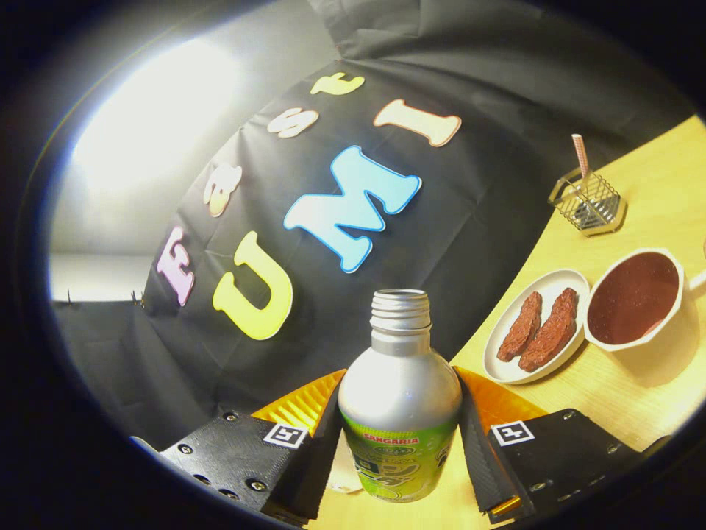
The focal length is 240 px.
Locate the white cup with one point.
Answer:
[640,309]

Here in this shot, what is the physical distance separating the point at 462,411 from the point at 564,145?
3.060 ft

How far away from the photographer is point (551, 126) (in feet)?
1.556

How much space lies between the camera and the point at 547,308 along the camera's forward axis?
0.886ft

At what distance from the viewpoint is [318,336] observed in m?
0.654

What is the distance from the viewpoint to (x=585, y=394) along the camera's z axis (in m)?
0.111

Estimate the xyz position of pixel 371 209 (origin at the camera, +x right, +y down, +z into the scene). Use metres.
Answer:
(0.046, -0.172, 0.637)

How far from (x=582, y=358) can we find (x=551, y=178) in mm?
643

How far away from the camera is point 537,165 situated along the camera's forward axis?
1.674 feet

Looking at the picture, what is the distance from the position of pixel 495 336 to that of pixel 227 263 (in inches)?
32.69

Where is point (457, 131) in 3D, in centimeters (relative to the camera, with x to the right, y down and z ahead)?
(29.5, -48.8, 59.3)

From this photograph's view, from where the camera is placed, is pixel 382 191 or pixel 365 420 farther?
pixel 382 191

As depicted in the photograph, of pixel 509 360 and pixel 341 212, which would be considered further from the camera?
pixel 341 212

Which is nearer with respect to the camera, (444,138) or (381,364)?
(381,364)

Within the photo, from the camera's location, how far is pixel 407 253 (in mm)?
599

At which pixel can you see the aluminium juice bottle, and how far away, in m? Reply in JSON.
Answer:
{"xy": [399, 397], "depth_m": 0.086}

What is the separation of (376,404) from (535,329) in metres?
0.295

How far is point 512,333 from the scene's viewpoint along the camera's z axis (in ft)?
0.936

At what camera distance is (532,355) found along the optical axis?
0.213 meters
